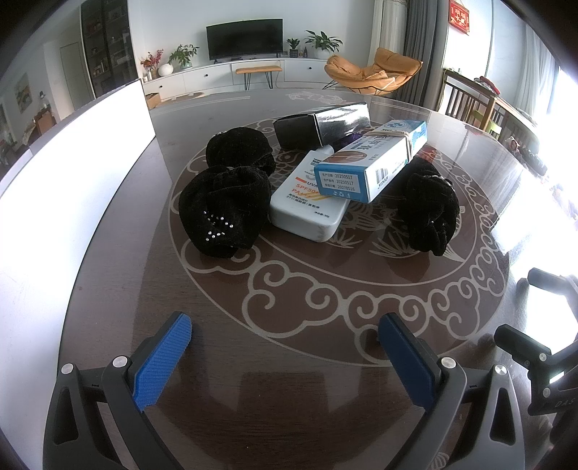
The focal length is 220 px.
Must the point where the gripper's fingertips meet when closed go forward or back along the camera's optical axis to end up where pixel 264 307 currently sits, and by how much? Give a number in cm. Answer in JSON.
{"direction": "back", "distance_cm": 2.1}

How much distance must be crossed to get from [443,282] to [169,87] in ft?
9.544

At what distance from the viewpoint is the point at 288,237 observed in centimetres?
13.5

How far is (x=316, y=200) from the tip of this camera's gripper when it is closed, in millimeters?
68

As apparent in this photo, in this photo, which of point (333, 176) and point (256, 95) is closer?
point (333, 176)

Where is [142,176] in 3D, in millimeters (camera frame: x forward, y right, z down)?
(185, -143, -75)

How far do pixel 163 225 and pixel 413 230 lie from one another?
172mm

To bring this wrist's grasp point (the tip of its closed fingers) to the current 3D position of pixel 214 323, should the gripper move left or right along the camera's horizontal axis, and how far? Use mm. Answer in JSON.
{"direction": "left", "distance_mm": 34}

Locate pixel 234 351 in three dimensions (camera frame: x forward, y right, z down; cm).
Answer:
(9.6, -2.3, 4.7)

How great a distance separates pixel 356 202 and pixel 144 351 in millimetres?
157

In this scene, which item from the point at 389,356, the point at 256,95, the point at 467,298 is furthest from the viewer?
the point at 256,95

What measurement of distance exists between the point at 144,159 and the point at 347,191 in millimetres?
228

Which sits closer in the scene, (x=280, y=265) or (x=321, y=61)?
(x=280, y=265)

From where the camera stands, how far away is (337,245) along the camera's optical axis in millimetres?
132

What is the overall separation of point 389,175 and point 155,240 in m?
0.165

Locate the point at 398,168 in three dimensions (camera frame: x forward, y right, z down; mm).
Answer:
(144, 85, -61)

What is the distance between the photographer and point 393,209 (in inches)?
6.02

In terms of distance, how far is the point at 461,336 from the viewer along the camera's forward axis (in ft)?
0.309

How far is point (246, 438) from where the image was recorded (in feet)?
0.232

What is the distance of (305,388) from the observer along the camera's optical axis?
0.086 metres

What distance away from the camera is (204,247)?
0.368 ft

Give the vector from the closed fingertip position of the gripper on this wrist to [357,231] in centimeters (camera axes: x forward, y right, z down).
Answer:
(0.8, 4.8, -4.7)

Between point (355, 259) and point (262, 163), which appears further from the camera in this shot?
point (262, 163)

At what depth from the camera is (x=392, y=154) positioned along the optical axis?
0.439 ft

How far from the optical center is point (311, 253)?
0.129 m

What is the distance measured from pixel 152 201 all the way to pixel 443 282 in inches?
8.86

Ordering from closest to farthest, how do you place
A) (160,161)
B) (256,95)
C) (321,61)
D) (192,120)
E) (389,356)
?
(389,356), (160,161), (192,120), (256,95), (321,61)
